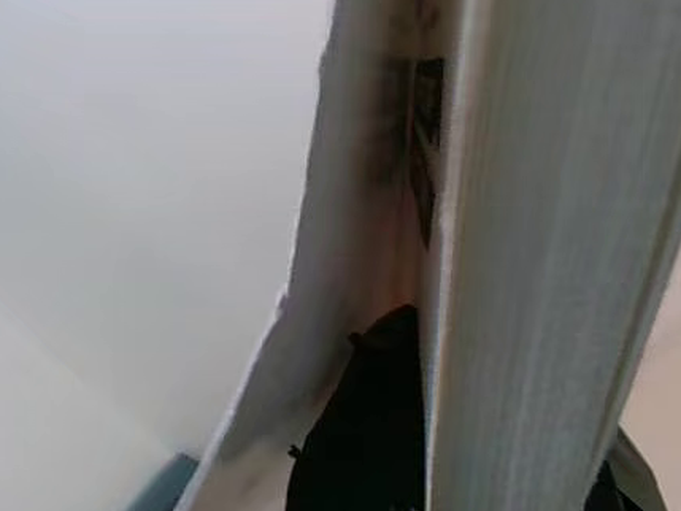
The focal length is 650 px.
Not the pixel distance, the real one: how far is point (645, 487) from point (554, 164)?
I'd say 4.2 cm.
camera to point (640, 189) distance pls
The depth is 5.3 cm.
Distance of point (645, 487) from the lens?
I'd say 7.1 cm.
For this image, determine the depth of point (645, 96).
It's roughly 5.1 cm from the lens.
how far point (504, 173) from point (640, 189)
They're about 1.2 cm apart.
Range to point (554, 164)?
Estimated at 5.3 cm.
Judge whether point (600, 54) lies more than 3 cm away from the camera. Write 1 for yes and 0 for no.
1
